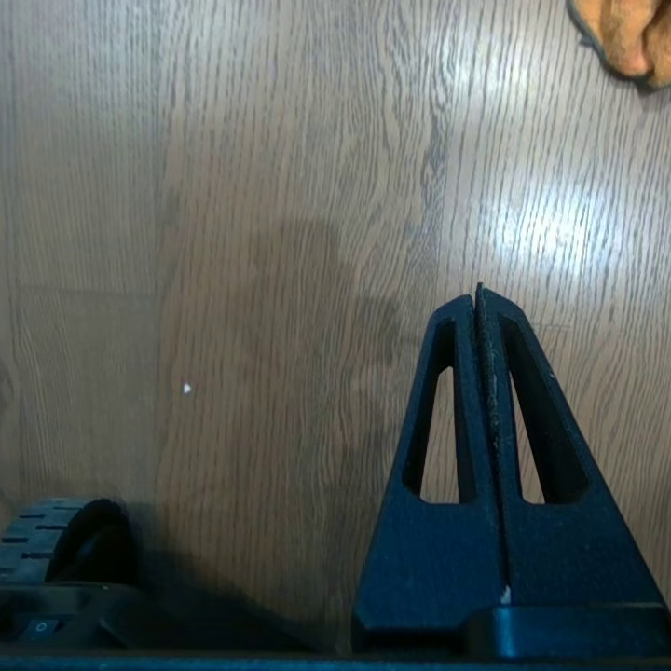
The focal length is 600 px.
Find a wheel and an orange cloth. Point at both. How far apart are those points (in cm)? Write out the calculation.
Wheel: pixel (66, 537), depth ≈ 47.0 cm
Orange cloth: pixel (654, 38), depth ≈ 46.1 cm
Difference across the image ≈ 60.6 cm
Depth difference = 47.0 - 46.1 = 0.9 cm
Distance = √(difference across the image² + depth difference²) = √(60.6² + 0.9²) = 60.6 cm
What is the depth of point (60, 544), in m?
0.460
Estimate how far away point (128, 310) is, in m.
0.540
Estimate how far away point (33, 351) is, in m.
0.548
